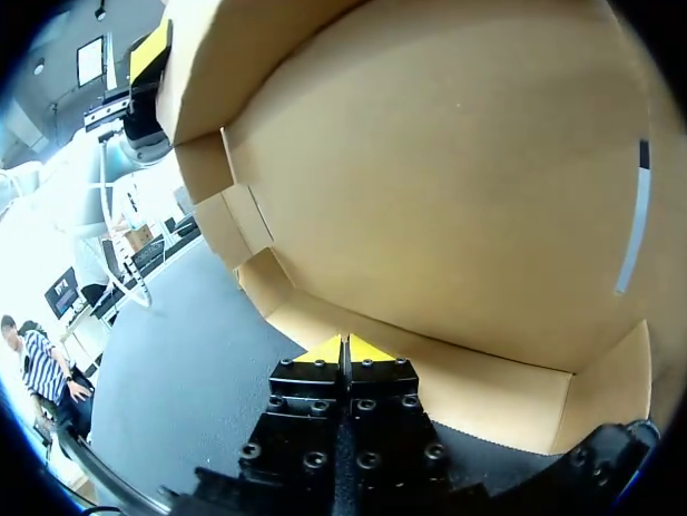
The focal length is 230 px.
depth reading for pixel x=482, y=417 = 58 millimetres
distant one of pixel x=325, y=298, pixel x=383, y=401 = pixel x=325, y=298
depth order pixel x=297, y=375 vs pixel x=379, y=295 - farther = pixel x=379, y=295
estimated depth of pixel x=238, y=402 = 102 millimetres
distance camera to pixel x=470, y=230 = 63 millimetres
